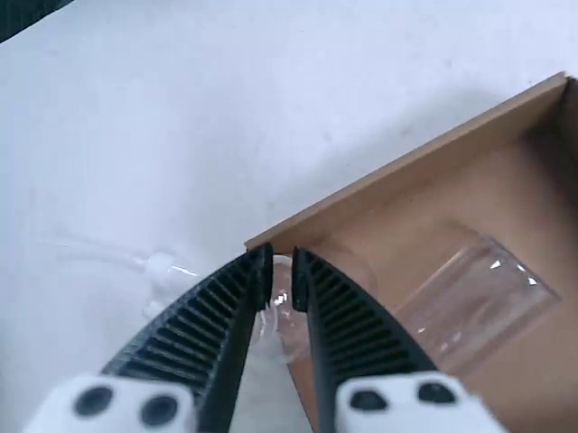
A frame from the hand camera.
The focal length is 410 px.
How far away from the viewer does the surface at [180, 349] sit? (in centimeters) Leave out the unit.
9
Is the distance from the camera to the surface at [308, 15] smaller than the distance from the camera to the surface at [526, 78]? Return a boolean.
False
Between the surface at [59, 36] and the surface at [526, 78], what's the distance? (in centimeters) Leave out the unit.
42
How far back from the lens is the surface at [59, 36]? (in centimeters) Leave out the unit.
41
Along the viewing direction, how far away is the surface at [134, 409]? (in centimeters) Leave out the unit.
7
Compute the depth of the surface at [200, 332] in camera coordinates. (in centimeters) Leave out the unit.
10
how far the surface at [200, 332] from the surface at [308, 15]
(in centimeters) Leave out the unit.
27
How far off is the surface at [154, 289] from whoever took this picture? (in centimeters) Leave out the unit.
32
